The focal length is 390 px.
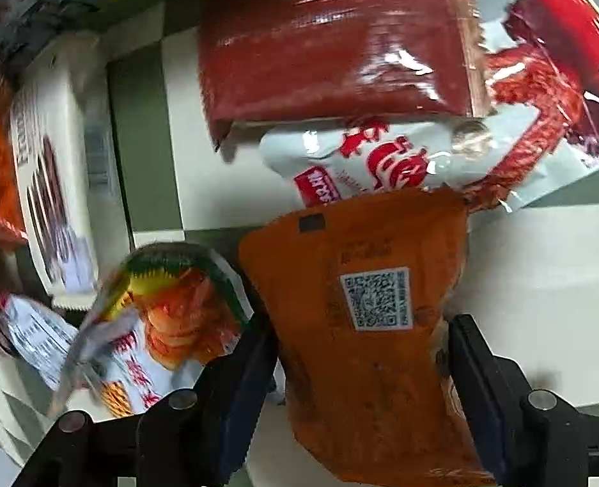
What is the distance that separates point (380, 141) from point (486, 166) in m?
0.028

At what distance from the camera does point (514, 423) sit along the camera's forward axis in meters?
0.061

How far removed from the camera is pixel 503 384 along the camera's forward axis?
0.071 meters

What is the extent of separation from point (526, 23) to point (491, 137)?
3.4 centimetres

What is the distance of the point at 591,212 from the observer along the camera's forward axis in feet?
0.278

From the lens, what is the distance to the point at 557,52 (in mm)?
78

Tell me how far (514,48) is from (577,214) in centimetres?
4.8

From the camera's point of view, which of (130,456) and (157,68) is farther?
(157,68)

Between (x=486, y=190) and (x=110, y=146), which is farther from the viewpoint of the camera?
(x=110, y=146)

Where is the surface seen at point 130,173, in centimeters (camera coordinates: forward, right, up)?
(13.5, -6.3, 2.5)

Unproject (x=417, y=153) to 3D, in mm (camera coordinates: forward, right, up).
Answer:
(94, 29, 23)

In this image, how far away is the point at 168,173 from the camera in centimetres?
12.8

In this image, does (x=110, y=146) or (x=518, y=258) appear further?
(x=110, y=146)

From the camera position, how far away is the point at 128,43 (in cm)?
12.0

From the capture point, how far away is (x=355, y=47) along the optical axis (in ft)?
0.286

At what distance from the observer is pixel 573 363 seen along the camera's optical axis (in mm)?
94

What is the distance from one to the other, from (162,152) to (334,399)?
95 millimetres

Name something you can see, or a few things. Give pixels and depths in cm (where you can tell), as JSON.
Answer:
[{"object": "white-and-red sausage pack", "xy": [428, 159], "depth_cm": 9.3}, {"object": "checkered cloth", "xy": [588, 235], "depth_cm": 8.6}, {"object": "QR code", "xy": [363, 319]}, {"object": "dark red pack", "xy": [337, 35], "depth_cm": 8.8}, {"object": "shrimp snack bag", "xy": [156, 319]}]
